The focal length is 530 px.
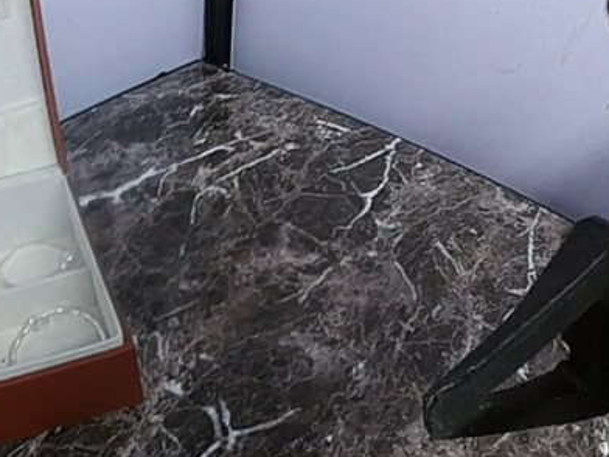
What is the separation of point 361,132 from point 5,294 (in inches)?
16.22

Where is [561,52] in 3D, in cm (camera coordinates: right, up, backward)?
(28.2, 18.8, -51.2)

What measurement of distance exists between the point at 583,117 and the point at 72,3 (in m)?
0.573

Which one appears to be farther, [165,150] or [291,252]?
[165,150]

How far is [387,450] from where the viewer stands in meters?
0.302

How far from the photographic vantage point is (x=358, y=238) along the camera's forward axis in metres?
0.449

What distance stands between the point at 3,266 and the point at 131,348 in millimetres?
168

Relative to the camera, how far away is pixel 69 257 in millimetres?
368

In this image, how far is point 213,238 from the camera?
1.395ft

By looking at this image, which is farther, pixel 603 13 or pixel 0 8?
pixel 603 13

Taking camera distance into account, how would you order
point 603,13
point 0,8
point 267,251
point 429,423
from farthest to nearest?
point 603,13 → point 267,251 → point 0,8 → point 429,423

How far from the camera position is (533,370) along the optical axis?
361 millimetres

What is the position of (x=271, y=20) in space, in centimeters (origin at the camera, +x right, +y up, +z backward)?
(-3.9, 28.5, -69.8)

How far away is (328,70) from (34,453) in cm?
58.0

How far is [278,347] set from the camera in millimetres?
350

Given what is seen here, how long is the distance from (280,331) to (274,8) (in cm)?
49.2

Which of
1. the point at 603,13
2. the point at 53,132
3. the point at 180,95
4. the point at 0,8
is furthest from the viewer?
the point at 180,95

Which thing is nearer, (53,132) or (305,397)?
(305,397)

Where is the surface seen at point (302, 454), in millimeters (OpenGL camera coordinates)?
(2, -131, -292)

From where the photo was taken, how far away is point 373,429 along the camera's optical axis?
31.2cm

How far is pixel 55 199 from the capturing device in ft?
1.214

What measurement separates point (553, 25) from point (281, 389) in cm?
46.0

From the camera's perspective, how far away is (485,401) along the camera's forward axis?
5.63 inches
